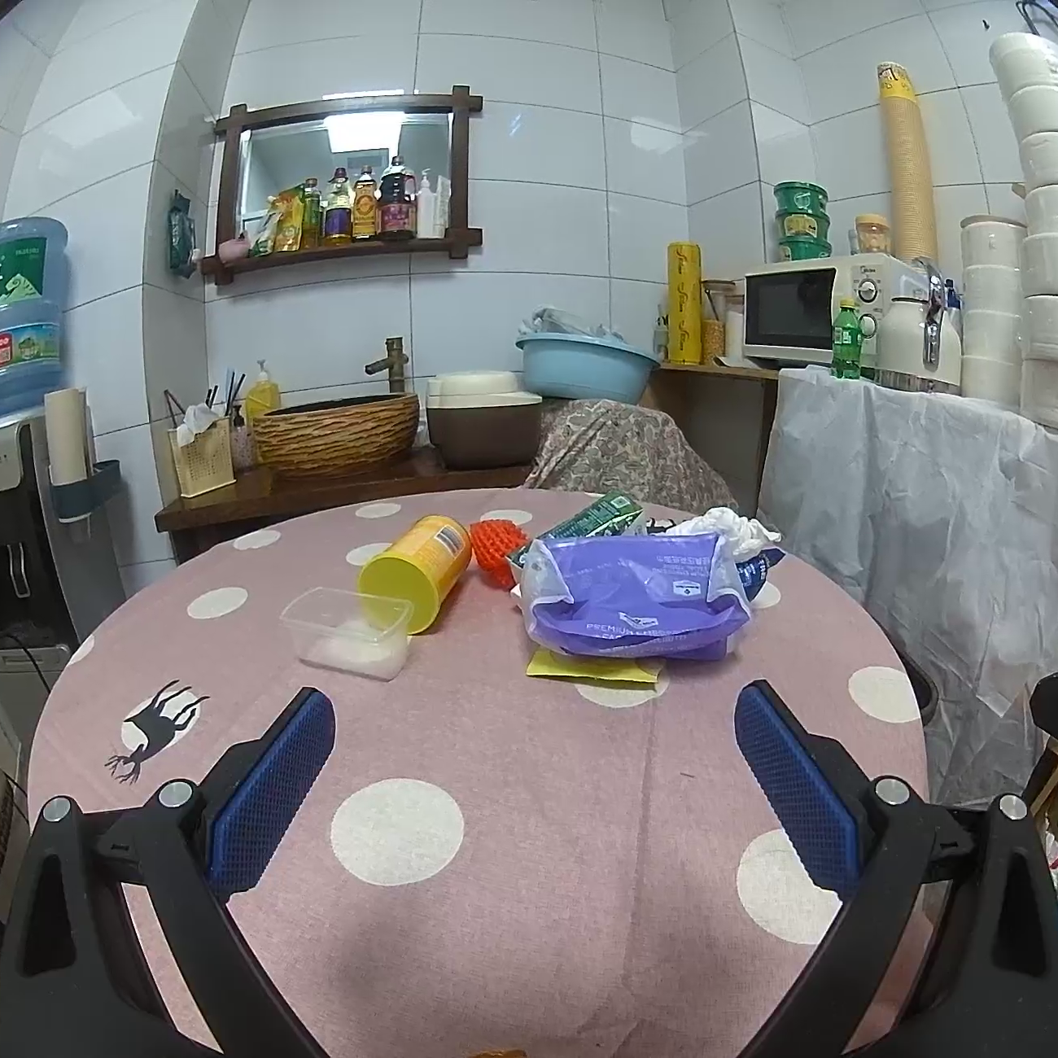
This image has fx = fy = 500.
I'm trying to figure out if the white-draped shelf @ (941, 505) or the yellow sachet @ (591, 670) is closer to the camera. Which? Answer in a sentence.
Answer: Between the white-draped shelf @ (941, 505) and the yellow sachet @ (591, 670), the lens is nearest to the yellow sachet.
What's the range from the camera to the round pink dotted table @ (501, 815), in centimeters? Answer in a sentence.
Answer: Measured from the camera, the round pink dotted table @ (501, 815) is 22.7 centimeters away.
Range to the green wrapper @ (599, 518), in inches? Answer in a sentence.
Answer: The green wrapper @ (599, 518) has a depth from the camera of 16.8 inches.
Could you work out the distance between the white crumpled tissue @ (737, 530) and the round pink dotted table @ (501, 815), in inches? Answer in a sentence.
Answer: The round pink dotted table @ (501, 815) lies at a distance from the white crumpled tissue @ (737, 530) of about 10.6 inches.
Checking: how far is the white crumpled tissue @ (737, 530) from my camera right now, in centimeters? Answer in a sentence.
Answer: Looking through the camera, the white crumpled tissue @ (737, 530) is about 36.7 centimeters away.
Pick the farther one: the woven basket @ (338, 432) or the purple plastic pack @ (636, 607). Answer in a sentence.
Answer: In this photo, of the woven basket @ (338, 432) and the purple plastic pack @ (636, 607), the more distant one is the woven basket.
